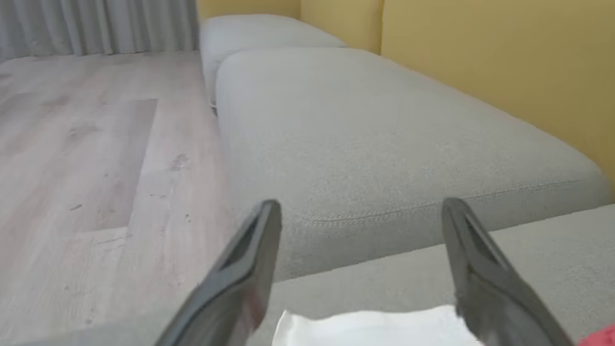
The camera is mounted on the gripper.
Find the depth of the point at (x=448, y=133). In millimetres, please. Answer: About 645 mm.
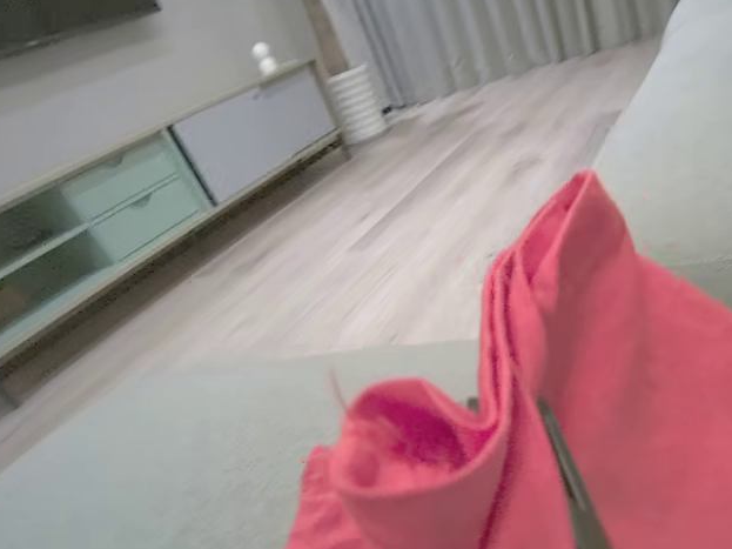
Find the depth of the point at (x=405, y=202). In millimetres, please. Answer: About 2110 mm.
